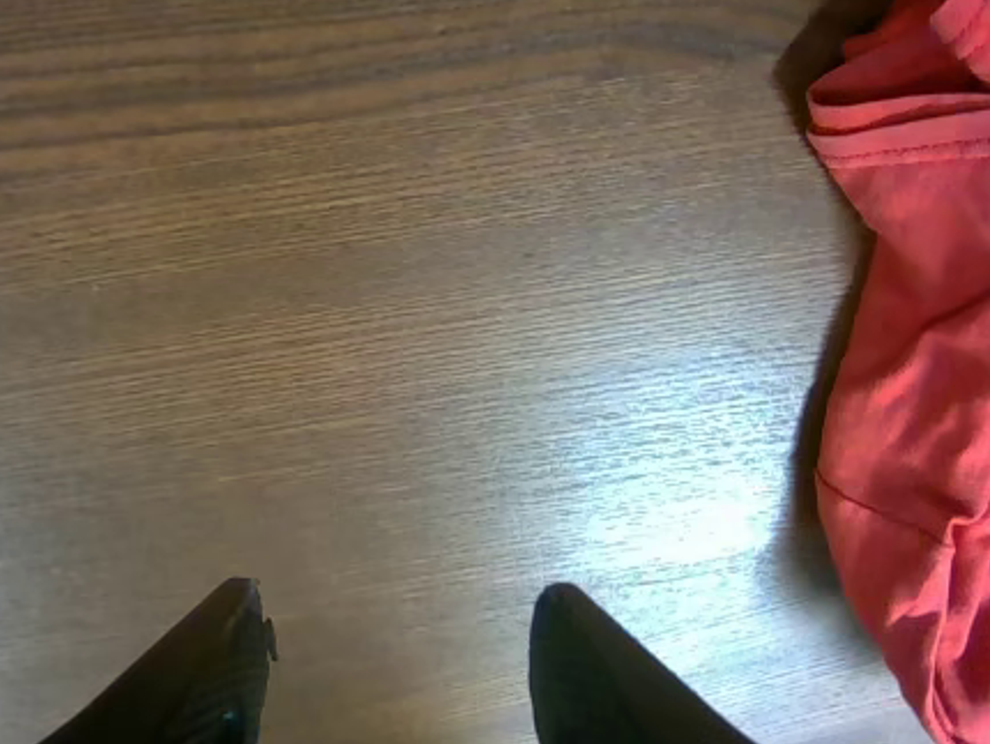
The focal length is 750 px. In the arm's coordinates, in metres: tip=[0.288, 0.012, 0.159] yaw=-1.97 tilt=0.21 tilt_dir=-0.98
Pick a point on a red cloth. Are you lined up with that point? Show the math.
Red cloth: pixel (979, 102)
Going straight down, the gripper lands at: (342, 322)
Offset right in the image ≈ 0.182 m
Offset up in the image ≈ 0.072 m
Image right, in the arm's axes = (cos(yaw), sin(yaw)) = (cos(-1.97), sin(-1.97)) = (-0.389, -0.921)
Image up, in the arm's axes = (-sin(yaw), cos(yaw)) = (0.921, -0.389)
Move = offset right × image right + offset up × image up = 0.182 × (-0.389, -0.921) + 0.072 × (0.921, -0.389) = (-0.004, -0.196) m
Target = tip + move = (0.288, 0.012) + (-0.004, -0.196) = (0.284, -0.184) m
Length of the move = √((-0.004)² + (-0.196)²) = 0.196 m
Lined up (within 0.02 m)? 0.196 ≥ 0.02, so no
